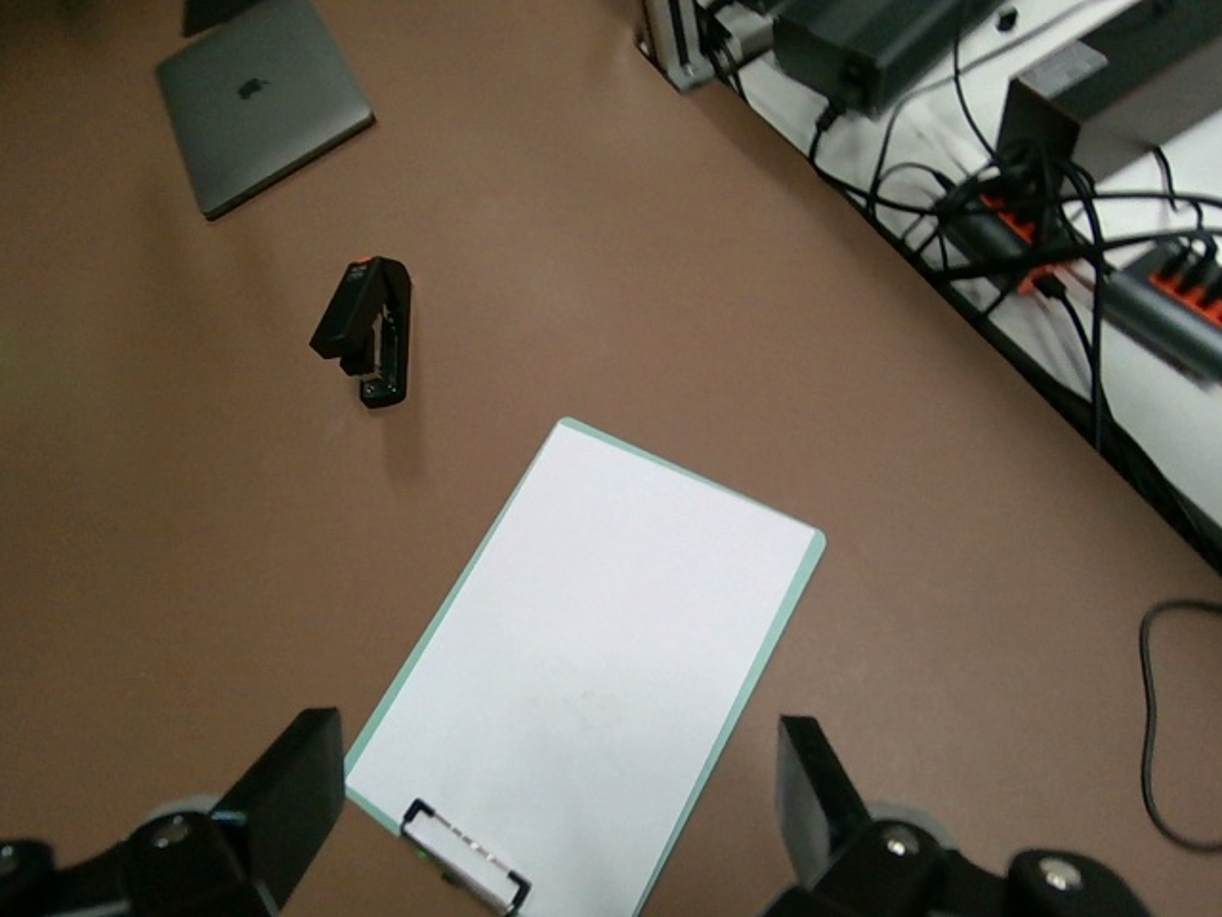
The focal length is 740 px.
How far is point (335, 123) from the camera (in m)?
0.783
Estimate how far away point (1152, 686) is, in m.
0.415
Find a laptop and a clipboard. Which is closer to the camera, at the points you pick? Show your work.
Laptop: pixel (264, 96), depth ≈ 83.0 cm
Clipboard: pixel (541, 746), depth ≈ 48.0 cm
Compare the depths: 48.0 < 83.0
Closer: clipboard
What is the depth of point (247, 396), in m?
0.668
